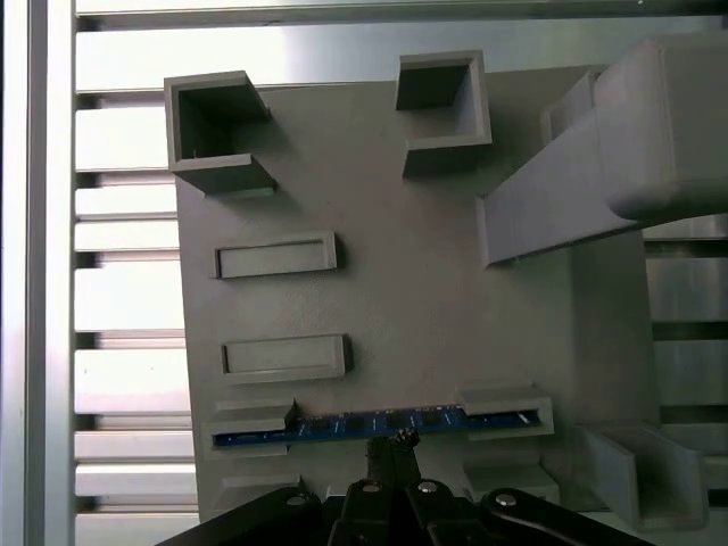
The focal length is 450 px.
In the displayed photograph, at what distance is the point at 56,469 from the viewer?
216 mm

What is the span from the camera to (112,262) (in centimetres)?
22.2

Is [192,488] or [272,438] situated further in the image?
[192,488]

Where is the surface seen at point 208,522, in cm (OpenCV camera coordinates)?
(-3.4, 5.4, 9.9)

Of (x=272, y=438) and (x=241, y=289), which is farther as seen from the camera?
(x=241, y=289)

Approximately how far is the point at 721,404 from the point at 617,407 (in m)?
0.05

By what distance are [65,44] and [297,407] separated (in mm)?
214

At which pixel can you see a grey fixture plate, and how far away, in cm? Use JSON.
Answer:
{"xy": [374, 286], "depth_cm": 20.9}

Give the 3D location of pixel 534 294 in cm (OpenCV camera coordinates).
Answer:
(8.0, 0.7, 20.9)

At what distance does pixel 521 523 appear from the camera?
0.10 metres

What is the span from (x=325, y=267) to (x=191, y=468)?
0.384 ft

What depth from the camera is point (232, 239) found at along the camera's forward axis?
0.691 ft

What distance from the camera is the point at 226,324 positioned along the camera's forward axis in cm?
21.0

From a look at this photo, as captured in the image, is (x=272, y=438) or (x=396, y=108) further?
(x=396, y=108)

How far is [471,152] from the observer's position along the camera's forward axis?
0.597ft

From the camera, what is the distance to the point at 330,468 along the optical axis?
0.681 feet

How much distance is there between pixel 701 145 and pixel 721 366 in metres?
0.19

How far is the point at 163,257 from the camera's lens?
0.721 feet
